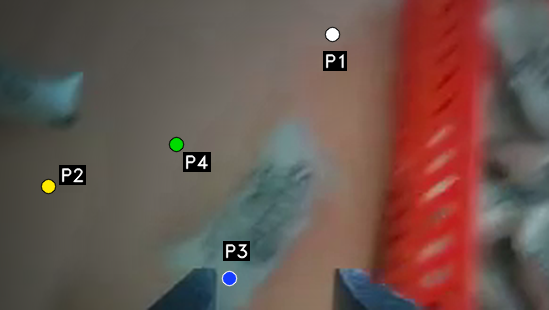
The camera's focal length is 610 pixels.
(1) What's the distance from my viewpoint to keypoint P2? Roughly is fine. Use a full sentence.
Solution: Keypoint P2 appears at a camera distance of 0.15 m.
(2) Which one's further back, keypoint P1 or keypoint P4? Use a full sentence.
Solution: Of the two, keypoint P1 and keypoint P4, the farther is keypoint P1.
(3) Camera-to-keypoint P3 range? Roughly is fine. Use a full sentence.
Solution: The distance from the camera to keypoint P3 is 0.15 m.
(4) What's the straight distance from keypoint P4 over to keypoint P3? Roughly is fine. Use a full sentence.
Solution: From keypoint P4 to keypoint P3 it is 0.04 m.
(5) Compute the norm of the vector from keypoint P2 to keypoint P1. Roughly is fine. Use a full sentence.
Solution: In the real scene, keypoint P2 and keypoint P1 are separated by 0.10 m, point to point.
